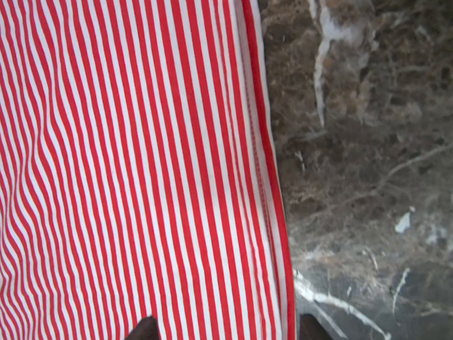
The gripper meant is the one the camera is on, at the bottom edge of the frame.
Input: Along the approach direction, how far must the gripper still advance to reach the striped cloth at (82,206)?
Output: That'd be 4.2 inches.
Input: Should the hand be moved left or right to match up with the striped cloth?
Output: I'm going with left.
